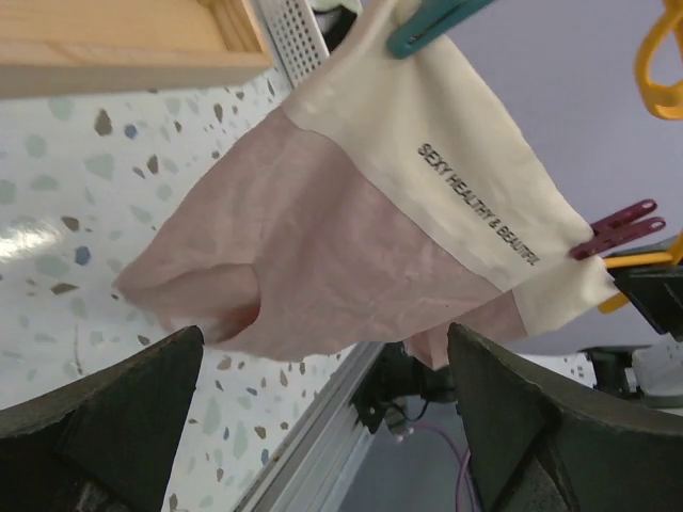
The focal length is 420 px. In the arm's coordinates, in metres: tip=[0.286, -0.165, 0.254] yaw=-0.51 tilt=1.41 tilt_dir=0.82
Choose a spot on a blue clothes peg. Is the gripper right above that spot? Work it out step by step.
Blue clothes peg: pixel (434, 16)
Where the gripper would land: (22, 385)
Gap right in the picture ~ -0.006 m, after correcting for the viewing angle (in raw pixels, the point is right of the landing spot)
Gap up in the picture ~ 0.121 m
Picture right, in the arm's axes = (cos(yaw), sin(yaw)) = (cos(-0.51), sin(-0.51)) = (0.873, -0.488)
Picture up, in the arm's axes = (-sin(yaw), cos(yaw)) = (0.488, 0.873)
Move = gap right * picture right + gap up * picture up = -0.006 * (0.873, -0.488) + 0.121 * (0.488, 0.873) = (0.054, 0.109) m
Goal = tip + move = (0.286, -0.165) + (0.054, 0.109) = (0.340, -0.056) m
Distance to move = sqrt(0.054**2 + 0.109**2) = 0.122 m
Lined up (within 0.02 m)? 0.122 >= 0.02, so no
